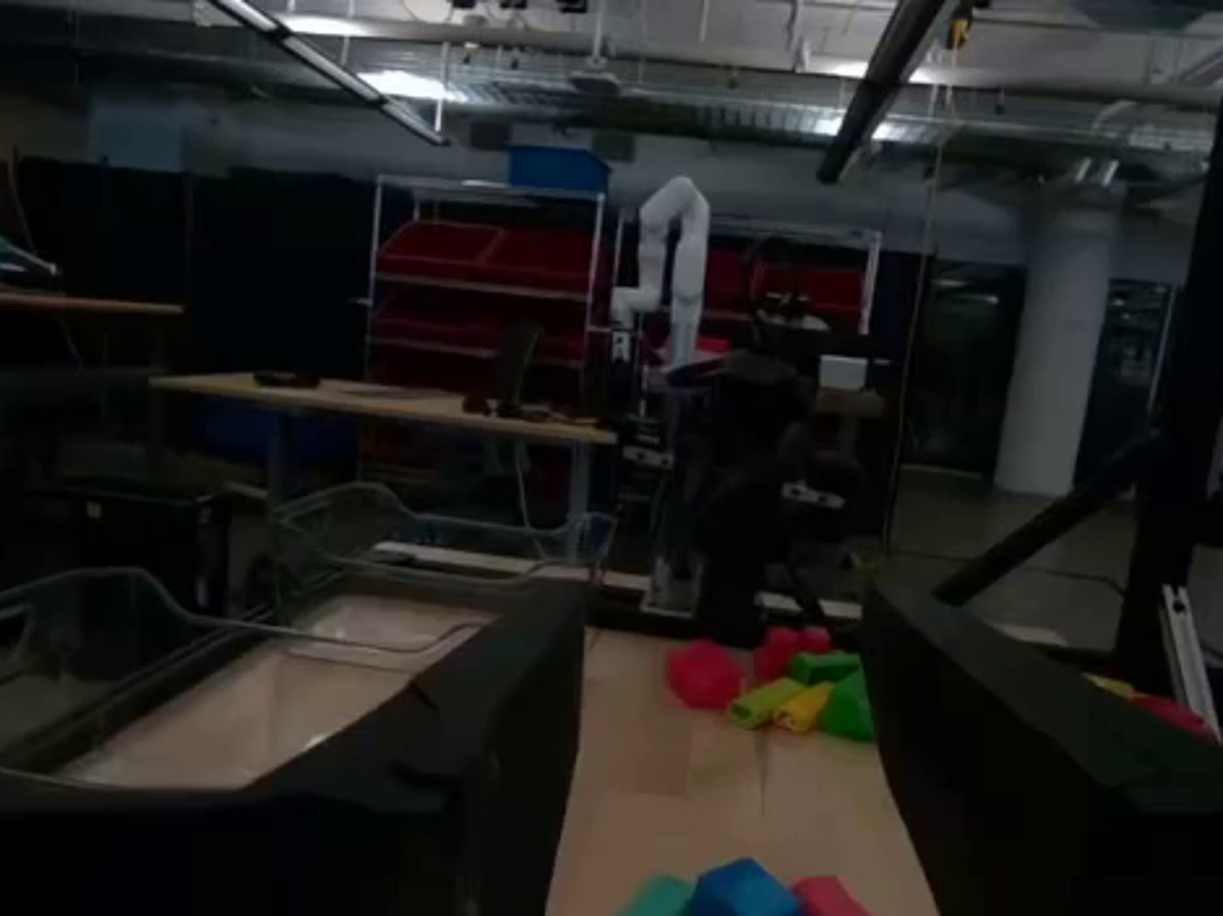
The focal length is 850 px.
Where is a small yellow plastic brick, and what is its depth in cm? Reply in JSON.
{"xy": [796, 716], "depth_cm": 61.3}
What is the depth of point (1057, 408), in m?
4.377
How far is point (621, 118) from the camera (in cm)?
439.1
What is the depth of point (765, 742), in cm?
58.8
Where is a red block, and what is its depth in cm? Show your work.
Position in the image: (705, 677)
Endpoints: (668, 674), (741, 674)
Size in pixels = 741 − 668 = 73 px
True size ≈ 5.7 cm
Distance = focal length × true size ÷ size in pixels = 850 × 5.7 ÷ 73 = 66.4 cm
